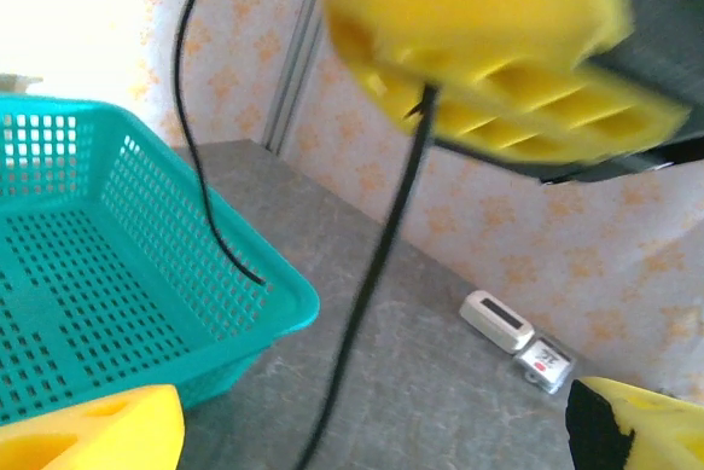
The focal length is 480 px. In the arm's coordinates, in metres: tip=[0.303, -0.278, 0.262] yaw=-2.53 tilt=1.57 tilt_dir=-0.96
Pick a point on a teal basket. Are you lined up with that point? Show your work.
Teal basket: at (117, 295)
Where the gripper would land, going straight down: (376, 405)
Offset right in the picture ≈ -0.152 m
Offset up in the picture ≈ 0.275 m
Picture right, in the arm's axes = (cos(yaw), sin(yaw)) = (cos(-2.53), sin(-2.53)) = (-0.819, -0.574)
Picture up, in the arm's axes = (-sin(yaw), cos(yaw)) = (0.574, -0.819)
Move = offset right × picture right + offset up × picture up = -0.152 × (-0.819, -0.574) + 0.275 × (0.574, -0.819) = (0.282, -0.138) m
Goal = tip + move = (0.303, -0.278) + (0.282, -0.138) = (0.585, -0.416) m
Length of the move = √(0.282² + (-0.138)²) = 0.314 m
Lined up (within 0.02 m)? 0.314 ≥ 0.02, so no
